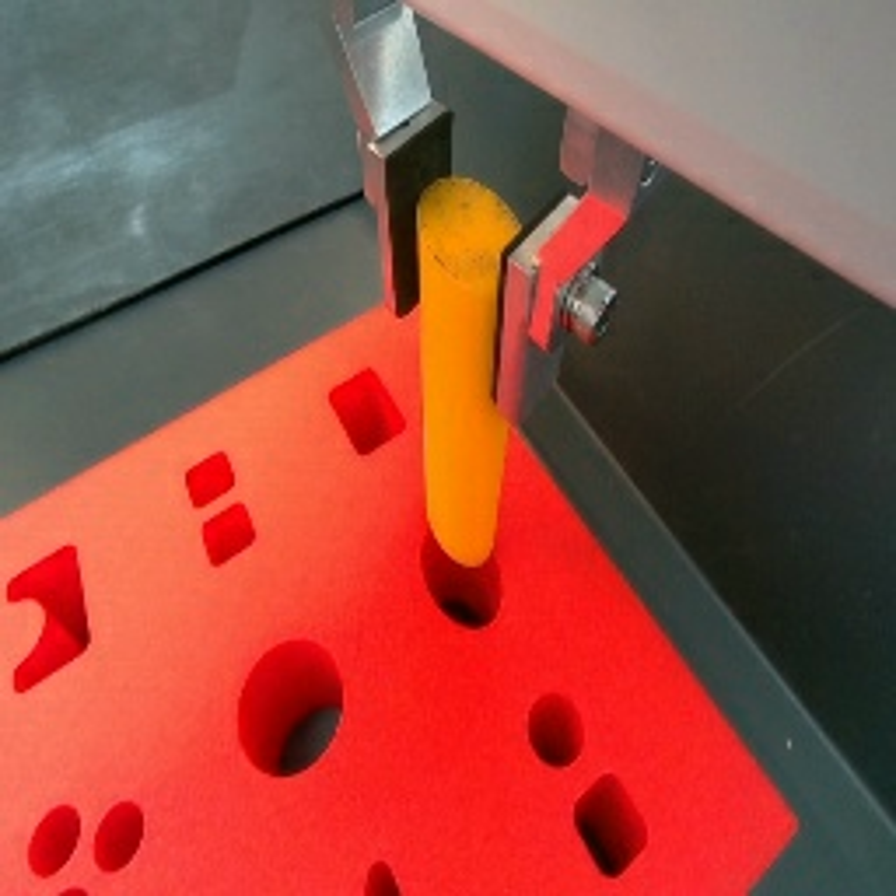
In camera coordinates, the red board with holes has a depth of 0.193 m.
